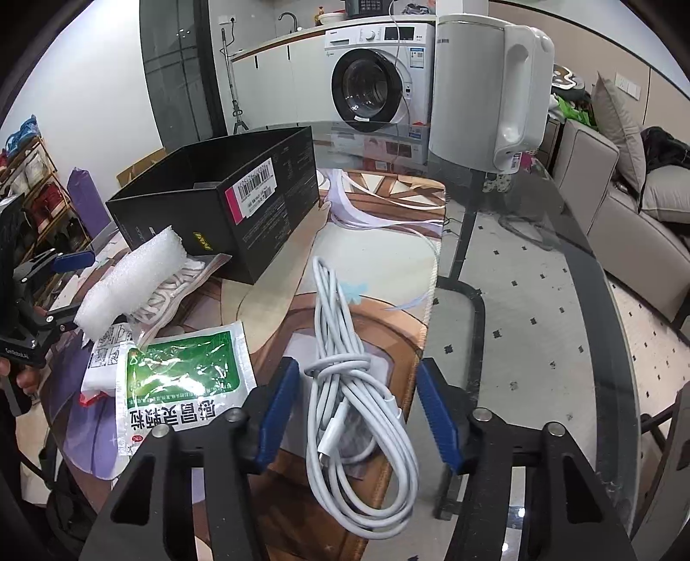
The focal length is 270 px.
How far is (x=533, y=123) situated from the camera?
19.6 centimetres

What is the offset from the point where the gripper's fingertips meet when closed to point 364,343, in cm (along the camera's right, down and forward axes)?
(0.2, -1.3, 1.0)

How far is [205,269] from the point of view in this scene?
0.474 ft

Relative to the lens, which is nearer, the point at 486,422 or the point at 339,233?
the point at 486,422

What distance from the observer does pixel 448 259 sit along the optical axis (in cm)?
18.2

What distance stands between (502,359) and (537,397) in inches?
1.26

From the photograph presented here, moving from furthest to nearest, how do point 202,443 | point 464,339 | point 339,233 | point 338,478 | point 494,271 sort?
point 339,233, point 494,271, point 464,339, point 338,478, point 202,443

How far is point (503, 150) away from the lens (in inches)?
10.17

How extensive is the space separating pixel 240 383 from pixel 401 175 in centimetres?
25.9

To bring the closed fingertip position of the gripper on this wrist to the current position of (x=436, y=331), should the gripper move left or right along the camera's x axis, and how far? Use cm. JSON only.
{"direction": "right", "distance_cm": 4.3}

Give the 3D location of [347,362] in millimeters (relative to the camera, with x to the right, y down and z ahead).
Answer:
(-4, 25, 103)

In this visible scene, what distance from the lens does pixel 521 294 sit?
161 millimetres

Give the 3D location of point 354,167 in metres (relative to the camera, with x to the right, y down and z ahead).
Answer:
(-0.005, -0.163, 0.301)

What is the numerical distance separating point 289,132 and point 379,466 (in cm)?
24.5

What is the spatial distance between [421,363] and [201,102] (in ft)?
8.48

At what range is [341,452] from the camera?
103 millimetres

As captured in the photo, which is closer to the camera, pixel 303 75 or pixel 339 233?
pixel 339 233

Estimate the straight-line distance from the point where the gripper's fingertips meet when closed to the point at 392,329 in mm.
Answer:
30

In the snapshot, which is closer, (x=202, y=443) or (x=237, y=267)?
(x=202, y=443)

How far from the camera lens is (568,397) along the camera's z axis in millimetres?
113

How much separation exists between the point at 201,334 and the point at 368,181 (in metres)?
0.22

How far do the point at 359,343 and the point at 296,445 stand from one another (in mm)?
56

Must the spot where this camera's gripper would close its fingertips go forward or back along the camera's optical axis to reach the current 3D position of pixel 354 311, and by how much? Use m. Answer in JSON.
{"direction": "forward", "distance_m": 0.024}

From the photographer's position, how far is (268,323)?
0.492ft

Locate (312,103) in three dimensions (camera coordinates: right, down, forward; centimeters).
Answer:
(-30.4, -129.7, 139.0)

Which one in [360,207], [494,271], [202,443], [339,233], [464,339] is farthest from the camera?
[360,207]

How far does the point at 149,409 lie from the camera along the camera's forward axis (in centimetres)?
9.3
